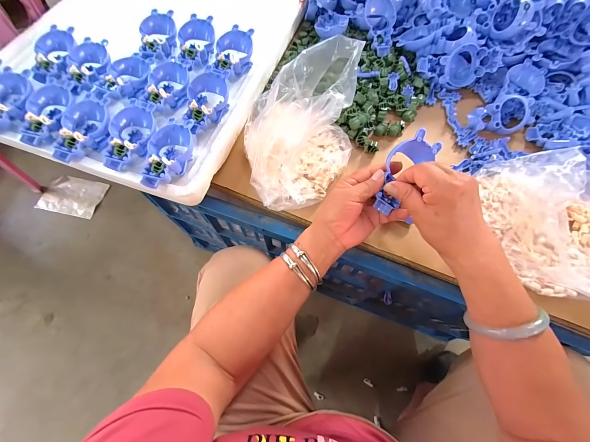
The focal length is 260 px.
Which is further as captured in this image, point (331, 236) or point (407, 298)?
point (407, 298)

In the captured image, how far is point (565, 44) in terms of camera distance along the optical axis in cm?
43.3

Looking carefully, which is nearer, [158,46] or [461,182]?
[461,182]

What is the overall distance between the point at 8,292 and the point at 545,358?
1.175 meters

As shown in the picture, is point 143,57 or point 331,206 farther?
point 143,57

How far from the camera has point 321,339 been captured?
0.715 metres

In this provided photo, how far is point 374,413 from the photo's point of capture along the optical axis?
639 millimetres

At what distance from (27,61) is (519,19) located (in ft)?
2.656

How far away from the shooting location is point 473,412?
1.103 ft

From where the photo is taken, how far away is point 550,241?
34.2cm

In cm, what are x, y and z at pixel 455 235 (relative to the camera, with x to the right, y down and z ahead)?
(15.5, 1.5, 25.1)

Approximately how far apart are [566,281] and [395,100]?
0.343 meters

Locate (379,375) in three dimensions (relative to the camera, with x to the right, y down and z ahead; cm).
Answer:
(22.1, 40.5, 67.9)

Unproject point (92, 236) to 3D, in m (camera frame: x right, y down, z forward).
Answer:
(-0.637, 0.049, 0.815)

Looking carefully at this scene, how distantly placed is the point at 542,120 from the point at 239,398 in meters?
0.619

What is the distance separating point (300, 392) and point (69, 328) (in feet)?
2.280

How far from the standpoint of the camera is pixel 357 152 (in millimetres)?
421

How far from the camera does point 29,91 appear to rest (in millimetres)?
378

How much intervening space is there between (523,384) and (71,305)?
0.958m

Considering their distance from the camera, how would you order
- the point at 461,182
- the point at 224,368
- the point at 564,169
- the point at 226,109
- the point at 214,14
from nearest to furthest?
the point at 461,182, the point at 224,368, the point at 564,169, the point at 226,109, the point at 214,14

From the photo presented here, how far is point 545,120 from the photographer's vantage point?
1.386ft

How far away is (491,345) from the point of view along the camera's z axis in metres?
0.263

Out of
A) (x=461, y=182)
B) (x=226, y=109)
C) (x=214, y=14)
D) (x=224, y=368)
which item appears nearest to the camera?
(x=461, y=182)
